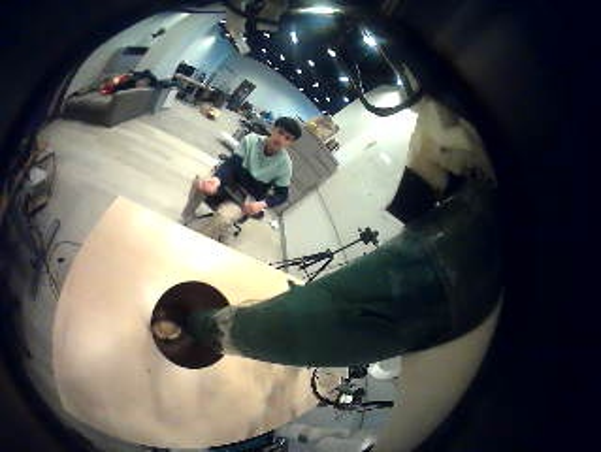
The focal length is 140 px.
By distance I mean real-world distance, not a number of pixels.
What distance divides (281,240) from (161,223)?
2016mm

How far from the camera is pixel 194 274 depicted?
13.11 inches

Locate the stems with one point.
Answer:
(358, 302)

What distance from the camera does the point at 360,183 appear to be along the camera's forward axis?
1.90 m

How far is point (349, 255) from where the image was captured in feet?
5.02

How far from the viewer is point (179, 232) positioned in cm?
35.6

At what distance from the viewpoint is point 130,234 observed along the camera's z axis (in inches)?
8.05

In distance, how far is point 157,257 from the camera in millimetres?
252

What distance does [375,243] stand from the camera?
41.23 inches

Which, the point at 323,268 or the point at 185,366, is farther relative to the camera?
the point at 323,268

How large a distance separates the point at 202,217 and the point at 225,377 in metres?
1.32

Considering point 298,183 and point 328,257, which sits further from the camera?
point 298,183

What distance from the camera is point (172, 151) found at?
1312 mm

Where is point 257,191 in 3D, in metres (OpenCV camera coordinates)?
(-0.345, -0.302, 1.147)

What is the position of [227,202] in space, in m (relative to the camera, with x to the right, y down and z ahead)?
(-0.500, -0.183, 0.904)

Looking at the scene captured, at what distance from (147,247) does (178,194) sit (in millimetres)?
1261

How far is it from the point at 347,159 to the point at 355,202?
0.93 metres

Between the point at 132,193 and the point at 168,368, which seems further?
the point at 132,193
